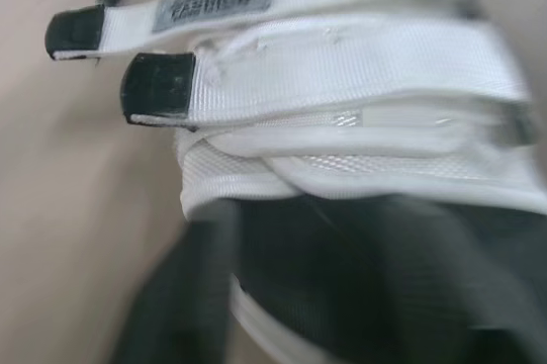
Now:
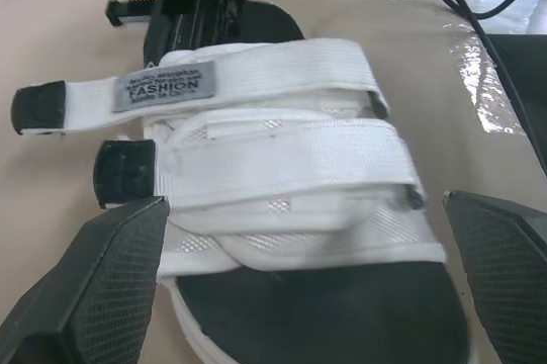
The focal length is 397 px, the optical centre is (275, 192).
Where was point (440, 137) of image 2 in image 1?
out of view
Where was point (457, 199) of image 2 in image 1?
on the gripper
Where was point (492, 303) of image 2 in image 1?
on the gripper
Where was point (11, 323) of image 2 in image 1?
on the gripper
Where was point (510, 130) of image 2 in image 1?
out of view
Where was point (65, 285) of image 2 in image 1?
on the gripper
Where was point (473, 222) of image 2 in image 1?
on the gripper
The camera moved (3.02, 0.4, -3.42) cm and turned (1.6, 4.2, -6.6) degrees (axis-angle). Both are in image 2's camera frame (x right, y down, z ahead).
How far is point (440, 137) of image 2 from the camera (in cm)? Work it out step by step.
Same point in image 1: out of view, so can't triangulate
Estimated depth ≈ 22.9 cm
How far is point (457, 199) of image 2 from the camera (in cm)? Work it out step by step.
Same point in image 1: it moves with the camera, so can't triangulate
Estimated depth ≈ 9.4 cm
